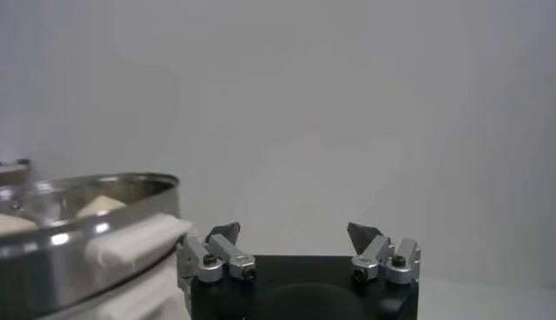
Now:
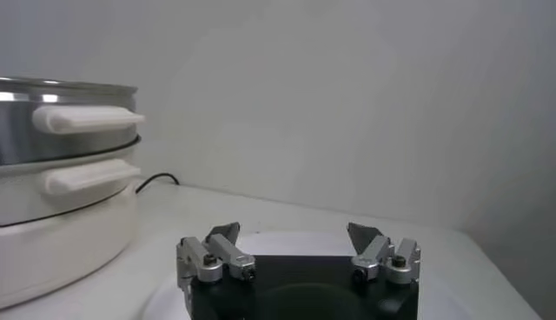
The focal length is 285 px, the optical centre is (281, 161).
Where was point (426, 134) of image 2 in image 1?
[494, 182]
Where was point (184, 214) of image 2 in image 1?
hidden
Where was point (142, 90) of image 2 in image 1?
[181, 163]
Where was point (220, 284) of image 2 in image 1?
on the gripper
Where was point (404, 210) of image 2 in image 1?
[481, 268]
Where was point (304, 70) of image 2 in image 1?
[344, 128]
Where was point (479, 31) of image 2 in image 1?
[542, 64]
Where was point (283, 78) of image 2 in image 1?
[322, 138]
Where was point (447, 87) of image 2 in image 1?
[512, 128]
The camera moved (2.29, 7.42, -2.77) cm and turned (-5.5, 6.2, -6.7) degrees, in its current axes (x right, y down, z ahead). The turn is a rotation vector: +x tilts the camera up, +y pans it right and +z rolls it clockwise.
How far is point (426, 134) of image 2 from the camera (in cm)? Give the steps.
Same point in image 1: (494, 182)
Lens distortion: small
Corrected for the turn = (494, 182) rotated by (5.5, -6.2, 6.7) degrees = (446, 175)
Disparity in y = 175 − 134 = 41 px
Pixels from centre = 175 − 161 = 14 px
Depth = (focal length × move down − pixels from centre × move ahead) ÷ disparity = (285 × 7.42 − 14 × (-2.77)) ÷ 41 = (2114.7 − (-38.78)) ÷ 41 = 2153.48 ÷ 41 = 52.5 cm
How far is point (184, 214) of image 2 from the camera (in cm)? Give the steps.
Same point in image 1: hidden, so can't triangulate
Depth by eye ≈ 52.4 cm
